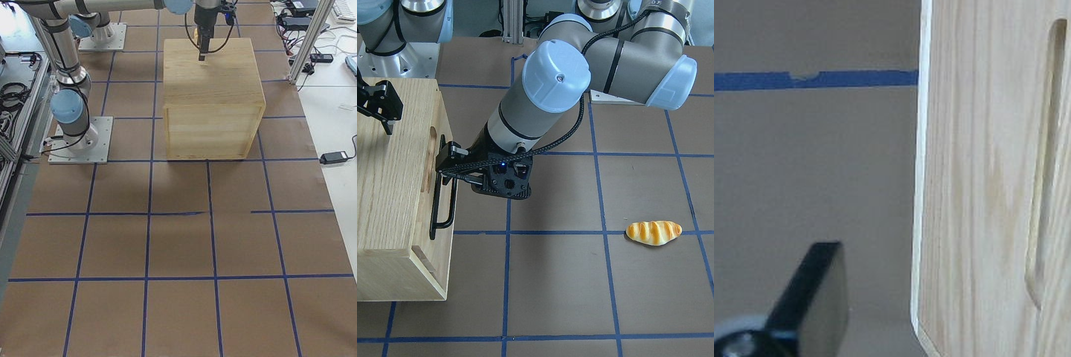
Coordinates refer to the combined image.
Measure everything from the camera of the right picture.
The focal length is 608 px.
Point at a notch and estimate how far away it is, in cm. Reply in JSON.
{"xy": [1048, 165], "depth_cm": 25.0}
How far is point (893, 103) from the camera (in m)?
0.375
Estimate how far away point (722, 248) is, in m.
0.350
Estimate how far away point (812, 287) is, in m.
0.121
